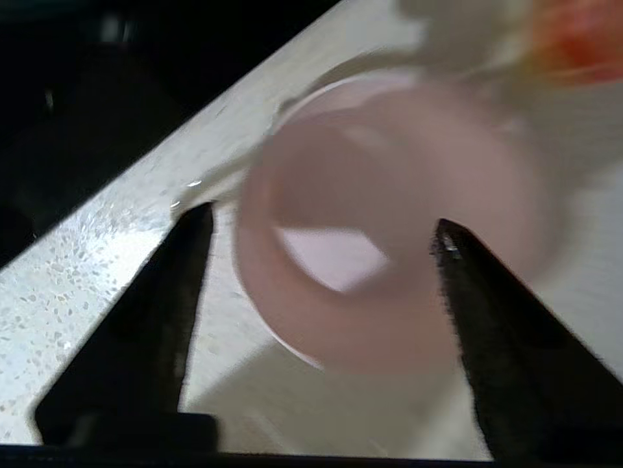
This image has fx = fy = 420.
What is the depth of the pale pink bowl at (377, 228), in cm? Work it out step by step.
Physical span ≈ 16.0 cm
Opposite edges: (278, 339), (487, 106)
Span in the image = √((487 - 278)² + (339 - 106)²) = 313 px
Depth = focal length · physical span / span in the image = 420 · 16.0 / 313 = 21.5 cm
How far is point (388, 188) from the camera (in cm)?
20.9
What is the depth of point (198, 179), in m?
0.21
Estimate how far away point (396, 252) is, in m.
0.21
